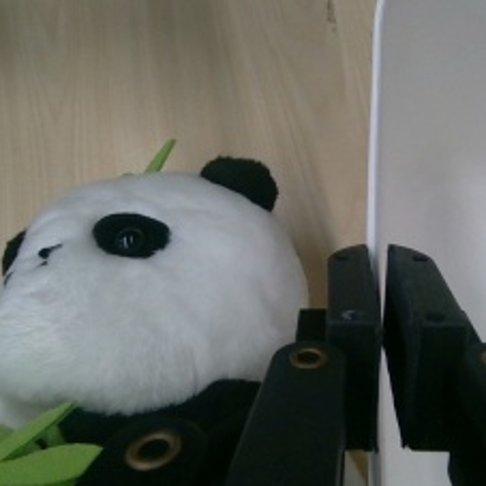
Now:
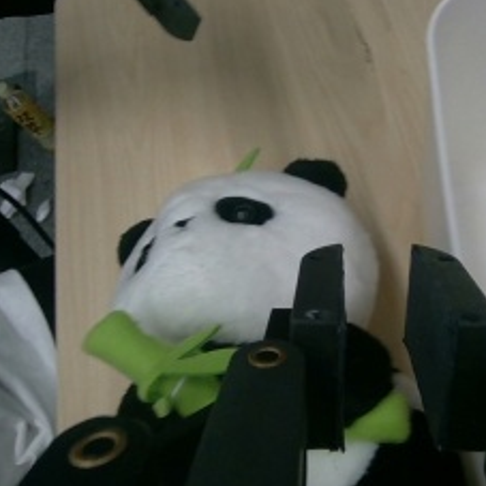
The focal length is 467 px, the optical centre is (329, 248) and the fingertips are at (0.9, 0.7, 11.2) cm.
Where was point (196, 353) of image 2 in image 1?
[30, 449]
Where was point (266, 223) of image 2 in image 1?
[155, 256]
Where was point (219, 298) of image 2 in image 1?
[77, 363]
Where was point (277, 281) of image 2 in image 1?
[160, 337]
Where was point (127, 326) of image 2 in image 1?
out of view
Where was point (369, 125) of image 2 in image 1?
[325, 101]
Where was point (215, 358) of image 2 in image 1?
[53, 459]
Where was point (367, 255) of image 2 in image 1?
[291, 289]
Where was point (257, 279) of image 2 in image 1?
[133, 336]
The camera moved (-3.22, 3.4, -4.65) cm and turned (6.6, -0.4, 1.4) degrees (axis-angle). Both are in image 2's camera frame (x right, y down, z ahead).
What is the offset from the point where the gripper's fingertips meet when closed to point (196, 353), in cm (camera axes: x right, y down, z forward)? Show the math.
Match in image 1: (30, 449)
Lens distortion: small
With the camera's turn undone = (30, 449) rotated by (-6.6, 0.4, -1.4) degrees = (23, 523)
Shift in x = 23 - 196 = -173 px
Pixels from centre = 23 - 329 = -306 px
Depth = (focal length * move right - pixels from centre * move ahead) / shift = (467 * (-3.22) - (-306) * (-4.65)) / (-173) = (-1503.74 - 1422.9) / (-173) = -2926.64 / (-173) = 16.9 cm
Right of the camera = (x - centre x) * depth / focal length = (196 - 329) * 16.9 / 467 = -4.8 cm
Down from the camera = (y - centre y) * depth / focal length = (353 - 248) * 16.9 / 467 = 3.8 cm
Offset = (right, down, depth) - fingertips = (-4.8, 3.8, 16.9) - (0.9, 0.7, 11.2) = (-5.7, 3.1, 5.7) cm
Between the fingers? no
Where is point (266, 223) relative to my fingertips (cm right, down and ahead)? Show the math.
Match in image 1: (155, 256)
Lens distortion: small
With the camera's turn undone = (155, 256) rotated by (-6.6, 0.4, -1.4) degrees = (158, 314)
Shift in x = 158 - 266 = -108 px
Pixels from centre = 158 - 329 = -171 px
Depth = (focal length * move right - pixels from centre * move ahead) / shift = (467 * (-3.22) - (-171) * (-4.65)) / (-108) = (-1503.74 - 795.15) / (-108) = -2298.89 / (-108) = 21.3 cm
Right of the camera = (x - centre x) * depth / focal length = (266 - 329) * 21.3 / 467 = -2.9 cm
Down from the camera = (y - centre y) * depth / focal length = (223 - 248) * 21.3 / 467 = -1.1 cm
Offset = (right, down, depth) - fingertips = (-2.9, -1.1, 21.3) - (0.9, 0.7, 11.2) = (-3.8, -1.8, 10.1) cm
Between the fingers? no
